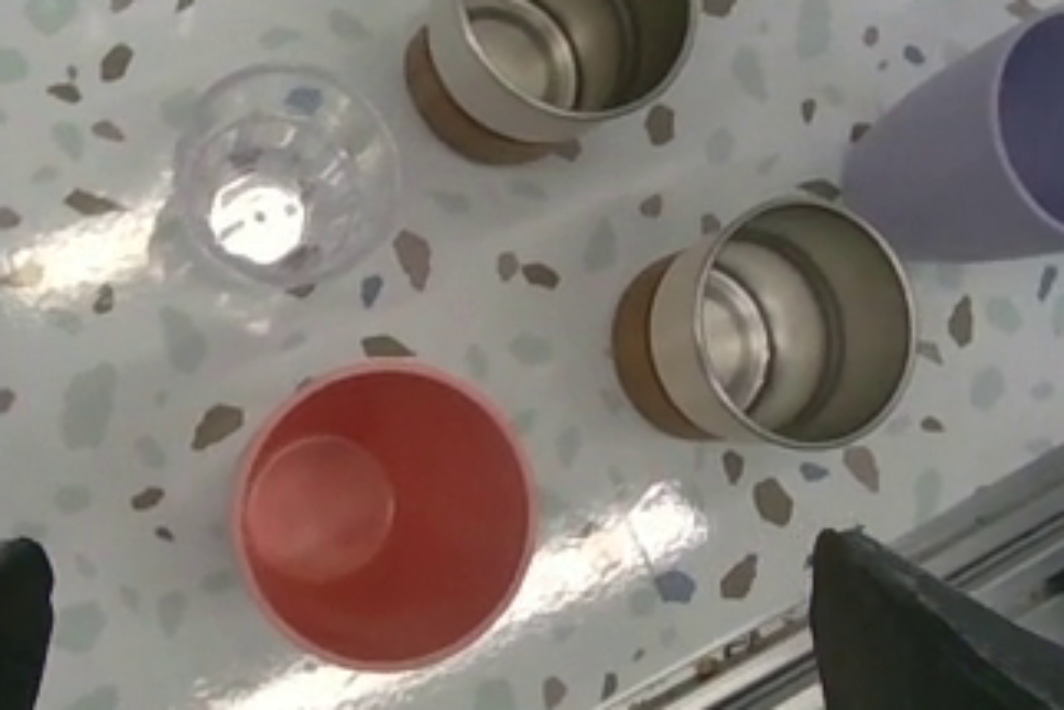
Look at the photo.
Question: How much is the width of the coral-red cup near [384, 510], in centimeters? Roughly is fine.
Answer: 8cm

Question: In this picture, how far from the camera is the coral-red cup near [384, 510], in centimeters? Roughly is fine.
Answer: 43cm

